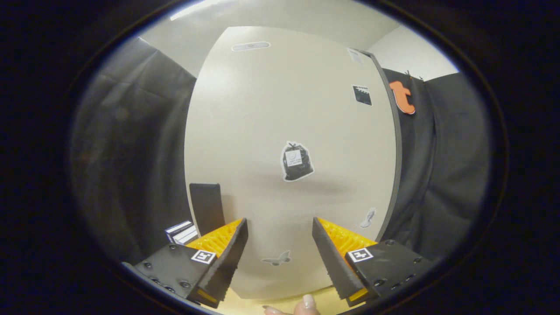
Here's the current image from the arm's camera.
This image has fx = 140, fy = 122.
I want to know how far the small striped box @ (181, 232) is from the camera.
approx. 39cm

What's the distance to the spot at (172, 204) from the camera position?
approx. 61cm

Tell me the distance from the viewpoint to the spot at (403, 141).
approx. 54cm

